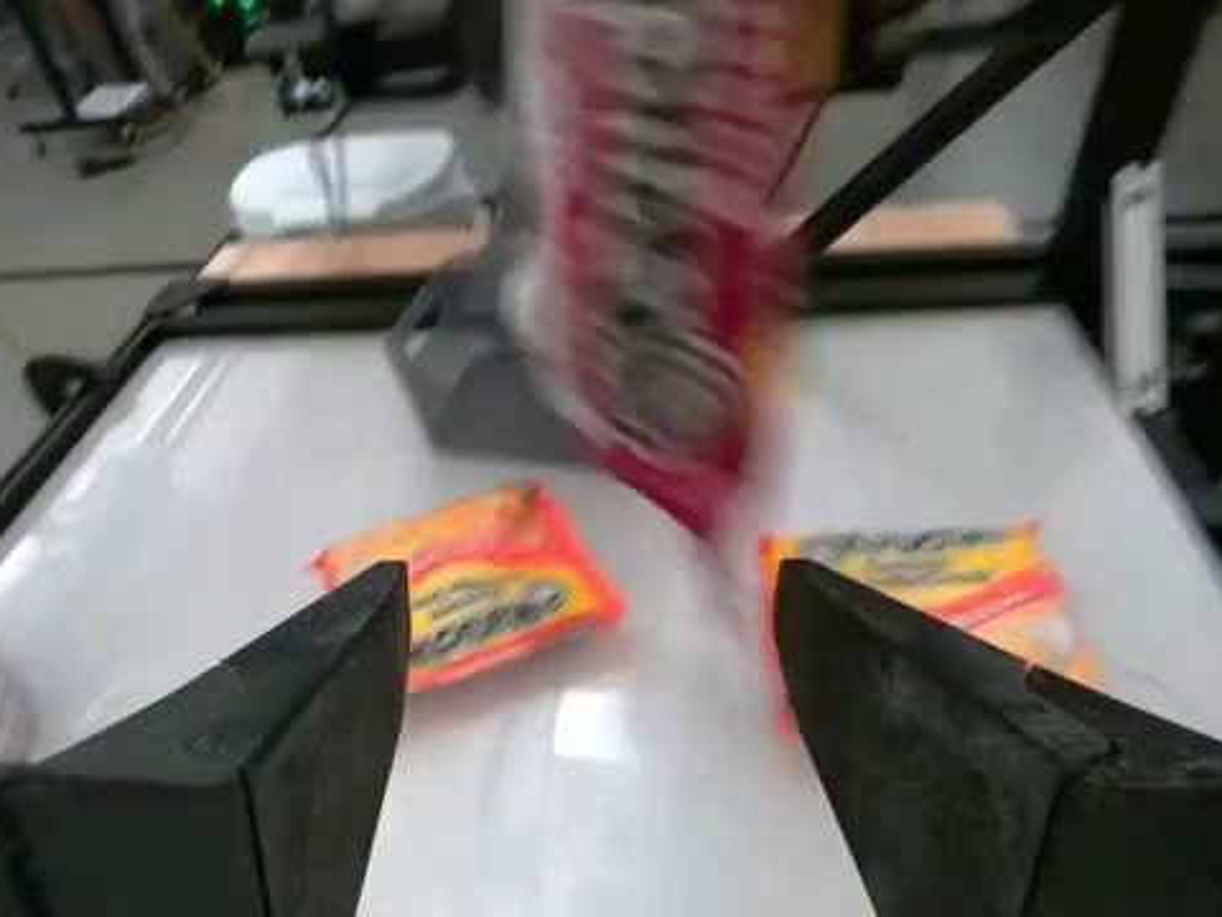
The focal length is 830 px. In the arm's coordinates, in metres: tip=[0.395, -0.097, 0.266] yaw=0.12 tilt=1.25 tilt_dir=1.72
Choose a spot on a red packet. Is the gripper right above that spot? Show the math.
Red packet: pixel (668, 243)
Where the gripper would land: (597, 610)
Error right in the picture ≈ 0.010 m
Error up in the picture ≈ 0.004 m
Picture right, in the arm's axes = (cos(yaw), sin(yaw)) = (cos(0.12), sin(0.12)) = (0.993, 0.120)
Picture up, in the arm's axes = (-sin(yaw), cos(yaw)) = (-0.120, 0.993)
Move = error right · picture right + error up · picture up = 0.010 · (0.993, 0.120) + 0.004 · (-0.120, 0.993) = (0.009, 0.005) m
New position = tip + move = (0.395, -0.097) + (0.009, 0.005) = (0.404, -0.092) m
Length of the move = √(0.009² + 0.005²) = 0.010 m
Lined up (within 0.02 m)? 0.010 < 0.02, so yes
